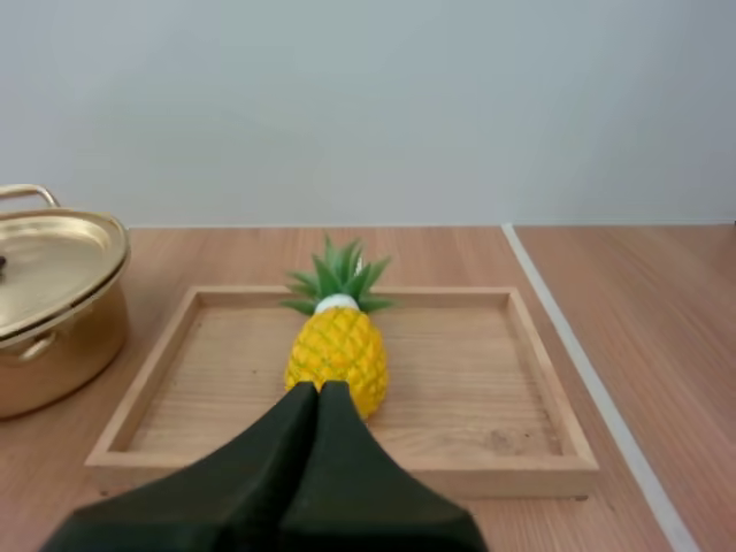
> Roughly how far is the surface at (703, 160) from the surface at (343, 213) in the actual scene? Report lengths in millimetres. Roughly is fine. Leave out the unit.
373
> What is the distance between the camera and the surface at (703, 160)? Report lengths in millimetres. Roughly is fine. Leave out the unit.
449
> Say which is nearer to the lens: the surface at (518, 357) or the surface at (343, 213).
surface at (518, 357)
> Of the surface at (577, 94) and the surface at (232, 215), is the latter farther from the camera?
yes
